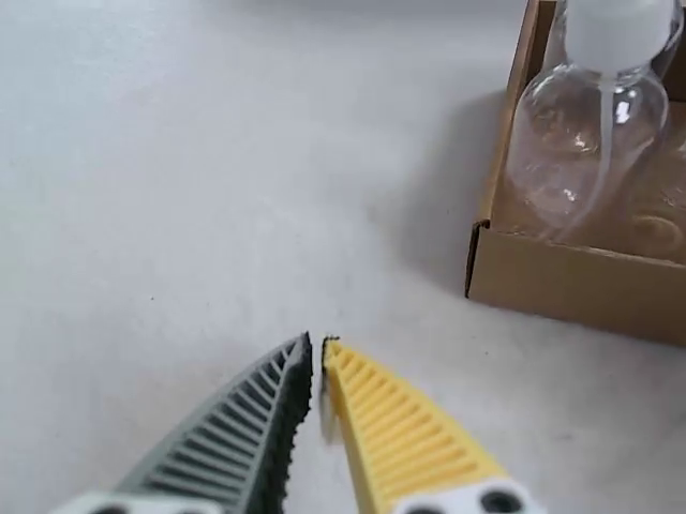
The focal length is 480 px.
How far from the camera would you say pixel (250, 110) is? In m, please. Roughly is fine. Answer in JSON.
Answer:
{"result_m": 0.29}
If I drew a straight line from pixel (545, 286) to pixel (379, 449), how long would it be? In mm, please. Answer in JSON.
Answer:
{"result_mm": 117}
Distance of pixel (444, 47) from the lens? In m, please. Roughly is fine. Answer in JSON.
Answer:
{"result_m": 0.31}
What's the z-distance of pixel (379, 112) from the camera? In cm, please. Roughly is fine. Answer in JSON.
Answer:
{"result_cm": 28}
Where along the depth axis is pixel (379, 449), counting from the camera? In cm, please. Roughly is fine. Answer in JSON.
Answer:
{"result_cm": 9}
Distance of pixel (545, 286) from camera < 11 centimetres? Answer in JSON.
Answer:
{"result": false}
